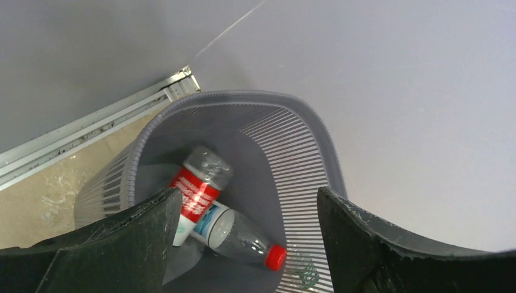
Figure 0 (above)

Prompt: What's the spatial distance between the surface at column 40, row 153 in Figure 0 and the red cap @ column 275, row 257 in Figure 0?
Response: 0.353 m.

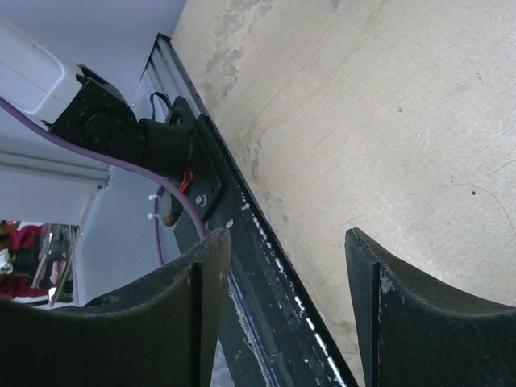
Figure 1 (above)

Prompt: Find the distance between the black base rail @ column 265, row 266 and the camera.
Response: 0.305 m.

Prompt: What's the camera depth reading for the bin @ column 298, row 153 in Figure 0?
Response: 0.336 m.

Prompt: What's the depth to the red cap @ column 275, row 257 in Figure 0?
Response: 0.355 m.

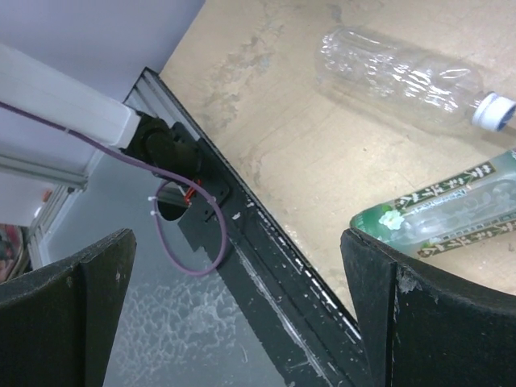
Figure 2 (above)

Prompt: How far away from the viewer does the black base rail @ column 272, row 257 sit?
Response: 0.464 m.

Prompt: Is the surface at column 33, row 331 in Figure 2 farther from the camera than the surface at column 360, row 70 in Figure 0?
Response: No.

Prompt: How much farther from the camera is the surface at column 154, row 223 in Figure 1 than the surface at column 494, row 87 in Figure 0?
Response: 0.192 m.

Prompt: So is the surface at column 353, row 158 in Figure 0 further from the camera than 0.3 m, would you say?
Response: Yes.

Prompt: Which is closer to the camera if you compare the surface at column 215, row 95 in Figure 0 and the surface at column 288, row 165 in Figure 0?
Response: The surface at column 215, row 95 in Figure 0.

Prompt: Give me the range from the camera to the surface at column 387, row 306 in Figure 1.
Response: 0.083 m.

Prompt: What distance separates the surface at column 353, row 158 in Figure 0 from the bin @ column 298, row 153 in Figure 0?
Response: 0.155 m.

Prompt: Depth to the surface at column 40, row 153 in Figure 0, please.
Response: 0.357 m.

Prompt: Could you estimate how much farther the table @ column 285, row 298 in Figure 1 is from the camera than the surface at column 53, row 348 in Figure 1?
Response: 0.232 m.

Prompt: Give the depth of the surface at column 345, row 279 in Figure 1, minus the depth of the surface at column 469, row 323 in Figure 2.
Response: 0.167 m.

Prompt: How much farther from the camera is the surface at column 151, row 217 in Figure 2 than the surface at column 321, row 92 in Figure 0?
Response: 0.212 m.

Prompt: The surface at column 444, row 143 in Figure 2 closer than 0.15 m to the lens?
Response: No.

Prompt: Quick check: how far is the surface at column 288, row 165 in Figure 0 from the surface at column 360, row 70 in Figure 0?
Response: 0.168 m.

